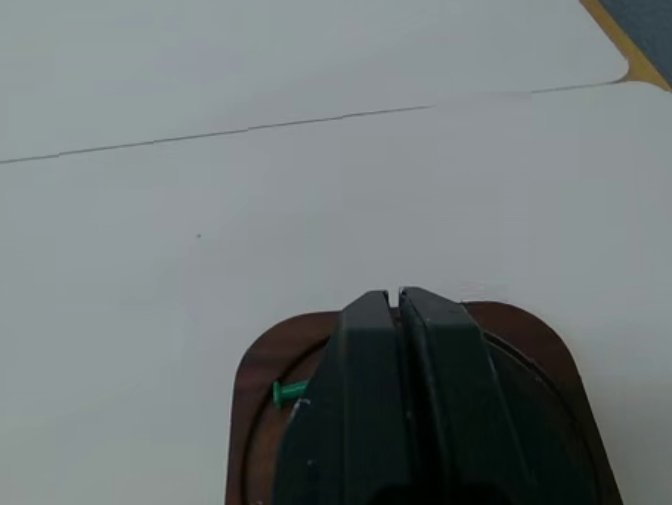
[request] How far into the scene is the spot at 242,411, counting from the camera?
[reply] ~5.3 inches
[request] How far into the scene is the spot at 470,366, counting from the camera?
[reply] ~2.6 inches
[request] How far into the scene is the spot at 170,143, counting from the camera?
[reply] ~9.1 inches
